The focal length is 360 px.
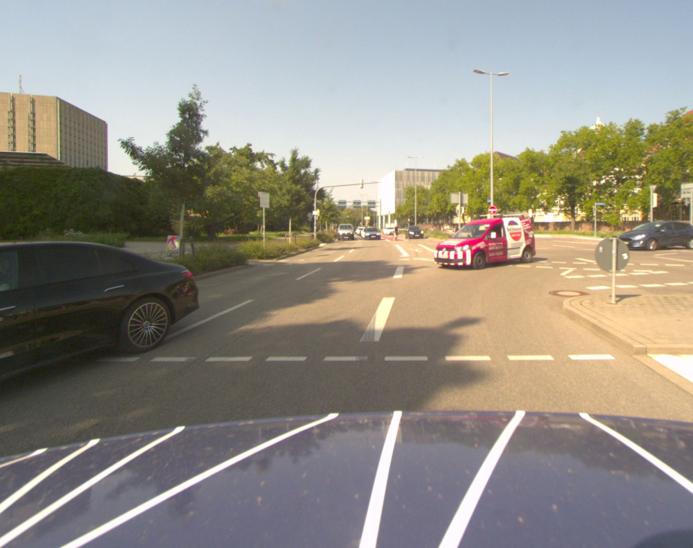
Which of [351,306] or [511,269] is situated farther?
[511,269]

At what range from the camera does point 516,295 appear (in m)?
7.90

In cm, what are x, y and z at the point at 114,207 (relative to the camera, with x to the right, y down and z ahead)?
(-1874, -570, 3285)

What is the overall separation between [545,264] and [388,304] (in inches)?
339

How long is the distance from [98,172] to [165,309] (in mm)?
32668

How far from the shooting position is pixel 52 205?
1226 inches

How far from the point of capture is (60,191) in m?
31.0

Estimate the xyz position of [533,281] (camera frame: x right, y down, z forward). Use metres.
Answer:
(5.34, 0.23, 9.67)

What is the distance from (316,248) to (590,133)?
52375mm

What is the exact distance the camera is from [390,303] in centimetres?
792

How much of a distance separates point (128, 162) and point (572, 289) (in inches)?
504

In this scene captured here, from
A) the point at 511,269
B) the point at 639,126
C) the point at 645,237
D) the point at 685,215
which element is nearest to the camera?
the point at 511,269

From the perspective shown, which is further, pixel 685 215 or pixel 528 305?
pixel 685 215

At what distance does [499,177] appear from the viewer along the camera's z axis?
2832 inches

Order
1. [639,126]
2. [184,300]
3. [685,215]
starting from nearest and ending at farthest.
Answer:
[184,300]
[639,126]
[685,215]

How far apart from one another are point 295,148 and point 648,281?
20.6 metres

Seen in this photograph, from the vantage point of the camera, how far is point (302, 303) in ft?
27.7

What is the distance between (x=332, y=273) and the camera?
13.4 m

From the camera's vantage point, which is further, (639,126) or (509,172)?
(509,172)

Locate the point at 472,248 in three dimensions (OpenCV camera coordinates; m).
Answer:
(4.34, -0.84, 11.72)

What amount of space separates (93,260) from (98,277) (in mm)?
217

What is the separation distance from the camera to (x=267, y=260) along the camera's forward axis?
1871cm

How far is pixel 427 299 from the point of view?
805 cm
